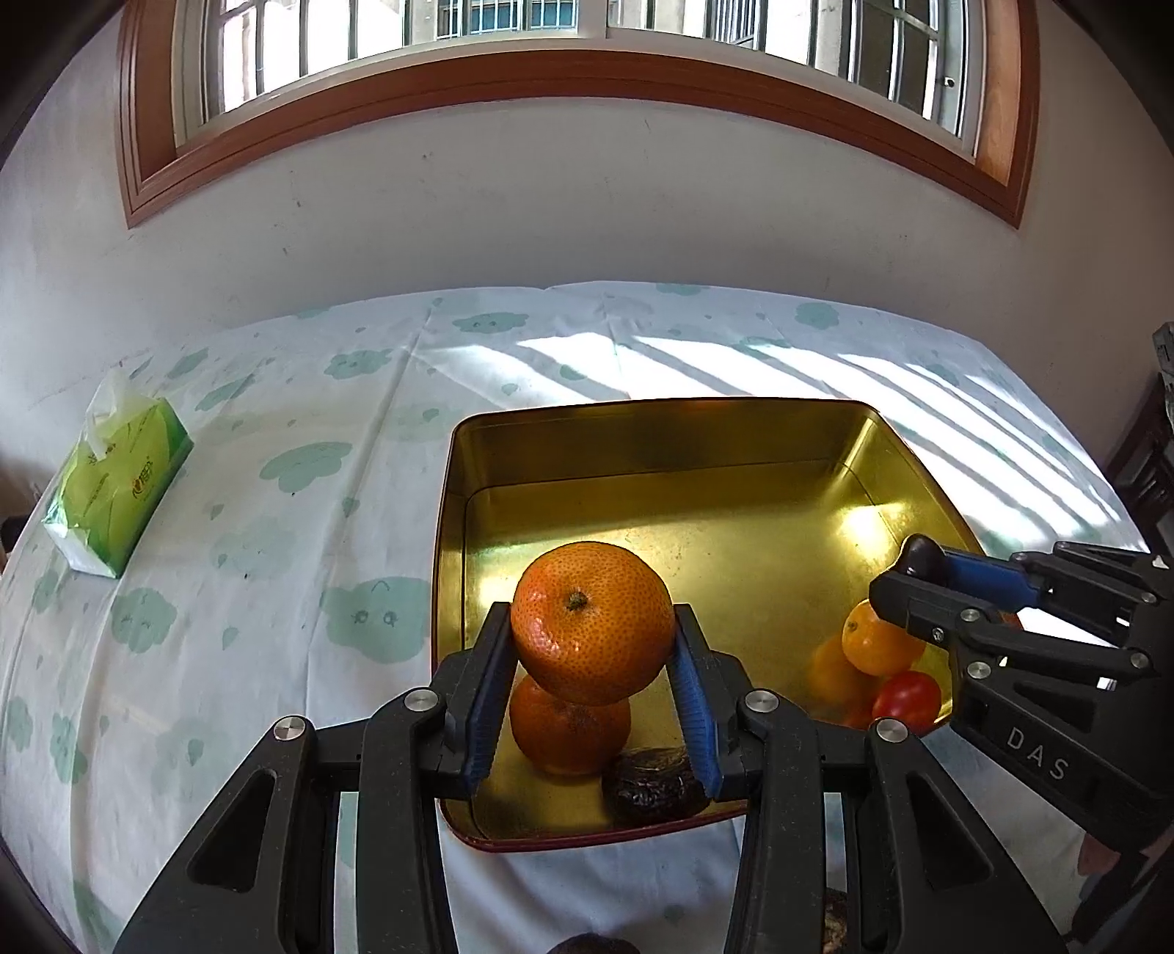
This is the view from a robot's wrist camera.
Measured side to side, is the tangerine located at (593, 621) larger than 8.5 cm? (yes/no)
No.

From this vantage point, how far off is the wrinkled dark fruit located at (650, 787), in cm? No need to be exact.
Roughly 11 cm.

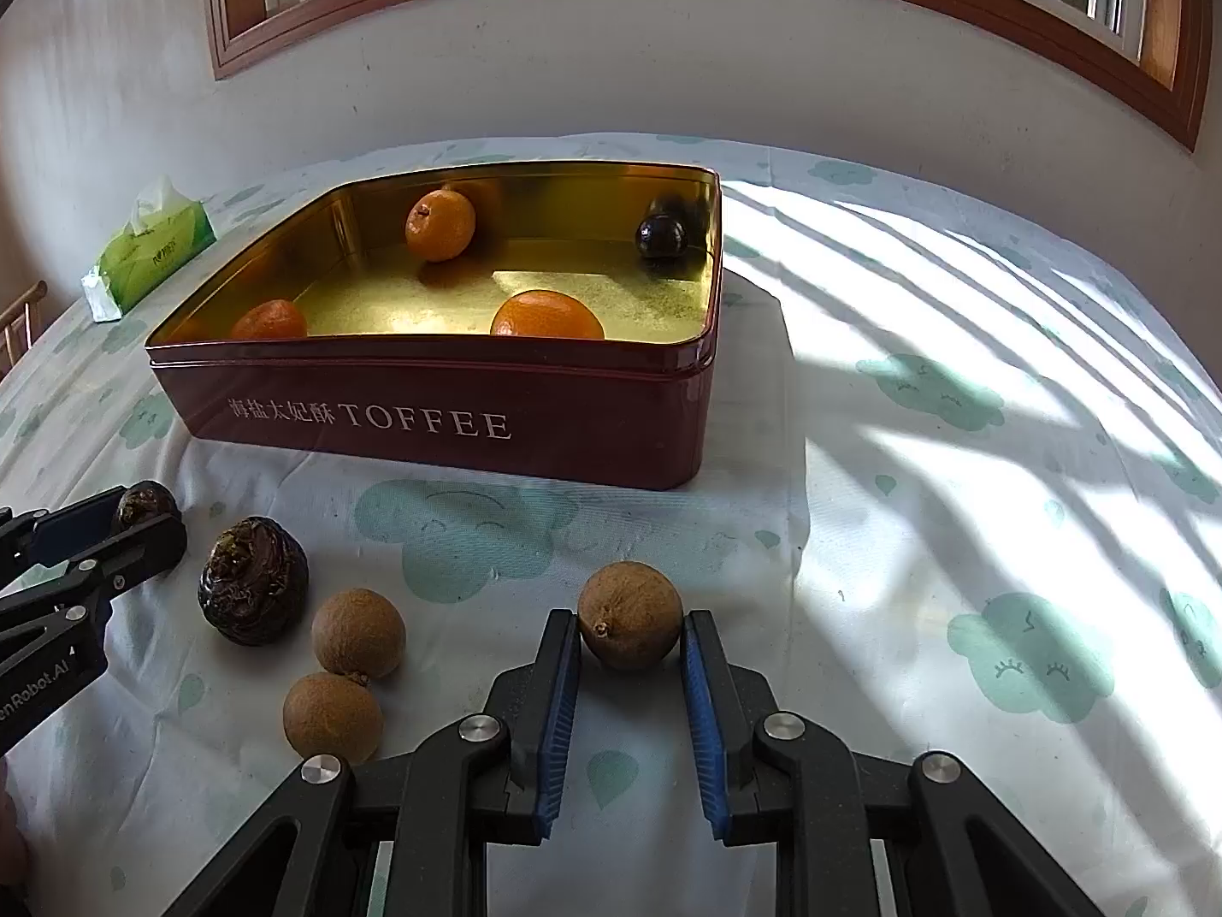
From this vantage point, how far off is the small brown fruit located at (358, 630), in cm? No need to be exact.
Roughly 11 cm.

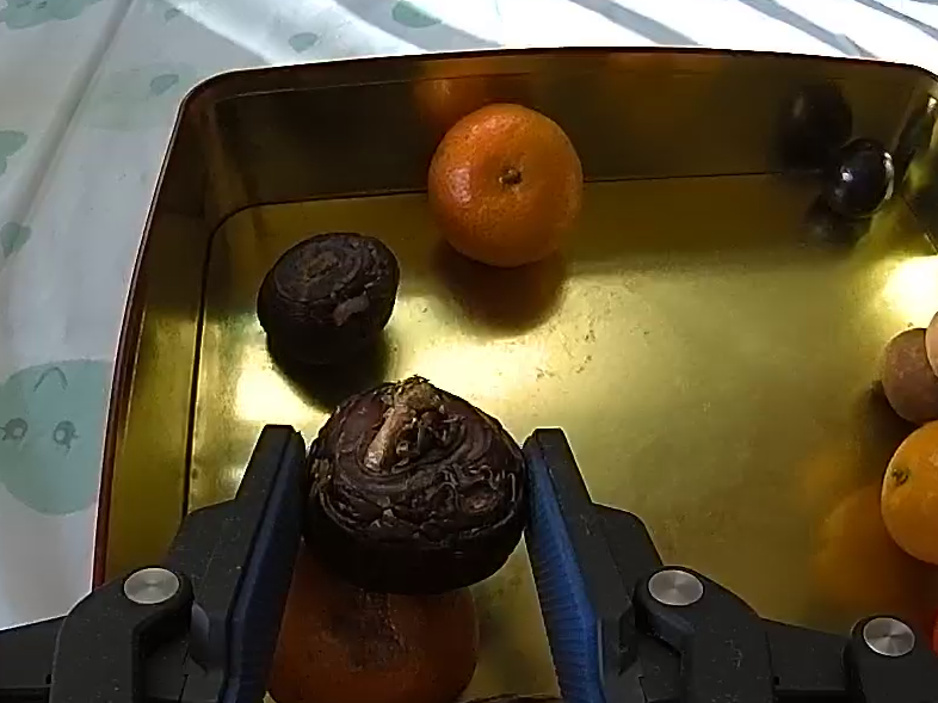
From this vantage point, how far off is the dark round fruit located at (415, 483), in cm? No need to be exact.
Roughly 10 cm.

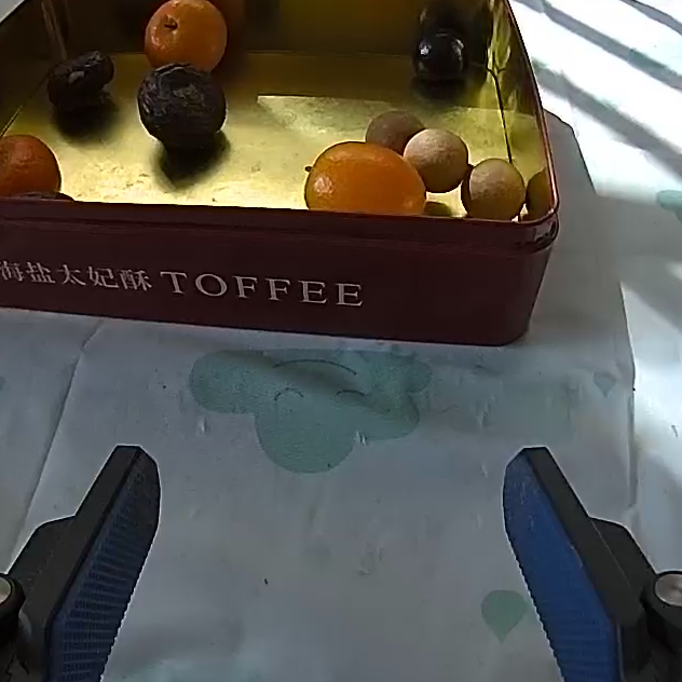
From this vantage point, how far off is the dark round fruit located at (180, 101), in cm? No need to be exact.
Roughly 26 cm.

